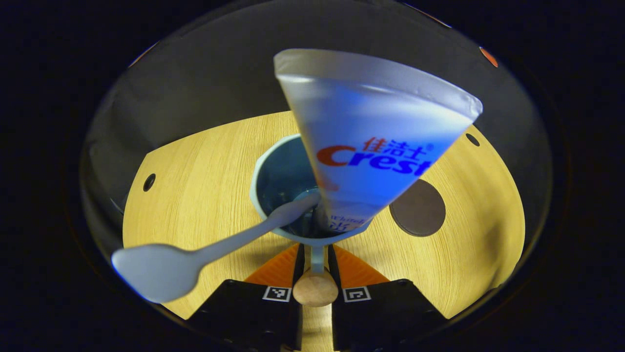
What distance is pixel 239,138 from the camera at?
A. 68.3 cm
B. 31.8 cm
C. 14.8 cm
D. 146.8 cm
B. 31.8 cm
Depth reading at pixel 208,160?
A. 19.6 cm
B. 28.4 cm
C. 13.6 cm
B. 28.4 cm
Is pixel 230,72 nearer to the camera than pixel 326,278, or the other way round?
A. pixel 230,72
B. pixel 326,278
B. pixel 326,278
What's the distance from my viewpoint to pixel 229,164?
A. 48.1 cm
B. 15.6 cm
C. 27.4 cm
C. 27.4 cm
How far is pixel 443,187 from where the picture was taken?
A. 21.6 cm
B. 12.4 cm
A. 21.6 cm
